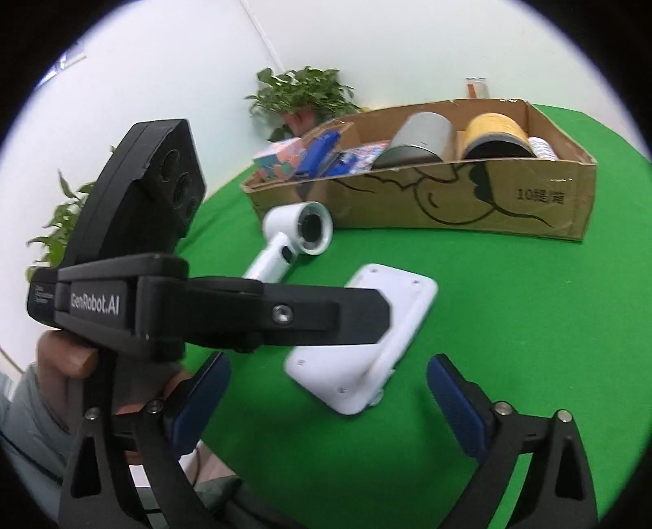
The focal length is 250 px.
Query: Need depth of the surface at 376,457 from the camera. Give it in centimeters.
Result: approx. 11.4 cm
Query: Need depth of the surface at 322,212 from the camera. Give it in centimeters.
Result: approx. 27.0 cm
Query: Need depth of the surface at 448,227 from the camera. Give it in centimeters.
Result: approx. 21.7 cm
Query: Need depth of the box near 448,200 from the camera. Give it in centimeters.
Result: approx. 19.5 cm
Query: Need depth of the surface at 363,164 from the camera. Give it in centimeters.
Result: approx. 32.1 cm
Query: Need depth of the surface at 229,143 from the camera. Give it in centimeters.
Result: approx. 85.7 cm
